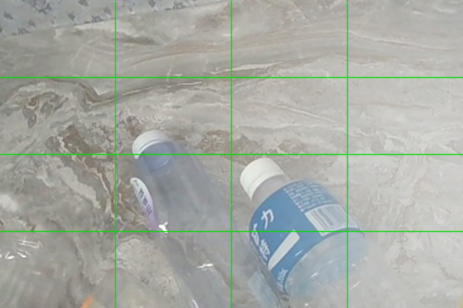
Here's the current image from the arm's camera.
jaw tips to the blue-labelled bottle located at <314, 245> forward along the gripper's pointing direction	154 millimeters
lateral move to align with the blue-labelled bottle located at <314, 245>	right 57 millimeters
